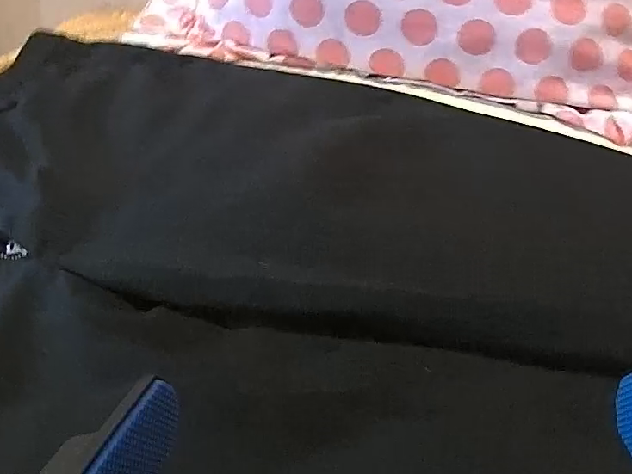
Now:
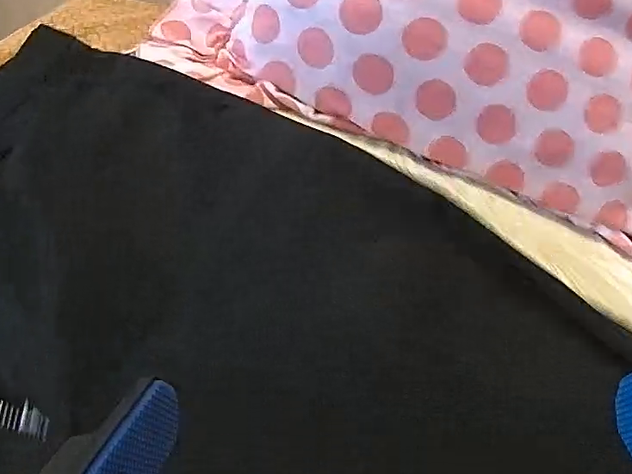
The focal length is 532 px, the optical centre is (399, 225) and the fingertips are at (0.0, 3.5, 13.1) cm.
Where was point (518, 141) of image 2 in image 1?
[443, 38]
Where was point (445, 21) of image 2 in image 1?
out of view
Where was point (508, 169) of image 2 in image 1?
[442, 66]
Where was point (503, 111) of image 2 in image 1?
[423, 14]
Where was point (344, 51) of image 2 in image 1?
out of view
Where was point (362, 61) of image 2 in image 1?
[296, 1]
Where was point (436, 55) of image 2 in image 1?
out of view
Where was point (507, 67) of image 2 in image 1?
out of view
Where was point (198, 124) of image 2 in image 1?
[165, 73]
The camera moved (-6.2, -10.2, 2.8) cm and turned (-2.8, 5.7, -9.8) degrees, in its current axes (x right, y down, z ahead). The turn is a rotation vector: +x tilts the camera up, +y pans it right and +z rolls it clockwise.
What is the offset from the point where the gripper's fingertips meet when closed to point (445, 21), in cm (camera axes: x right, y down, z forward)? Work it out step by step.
Match in image 1: out of view, so can't triangulate
Depth ≈ 33.1 cm
Right of the camera ≈ 3.0 cm
Down from the camera ≈ -13.5 cm
Offset = (right, down, depth) - fingertips = (3.0, -13.5, 33.1) - (0.0, 3.5, 13.1) = (3.0, -17.0, 20.0) cm
Between the fingers? no
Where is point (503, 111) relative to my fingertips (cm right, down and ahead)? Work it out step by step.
Match in image 1: (423, 14)
Lens distortion: too large to triangulate
Depth ≈ 35.4 cm
Right of the camera ≈ 7.1 cm
Down from the camera ≈ -7.8 cm
Offset = (right, down, depth) - fingertips = (7.1, -7.8, 35.4) - (0.0, 3.5, 13.1) = (7.1, -11.3, 22.3) cm
Between the fingers? no
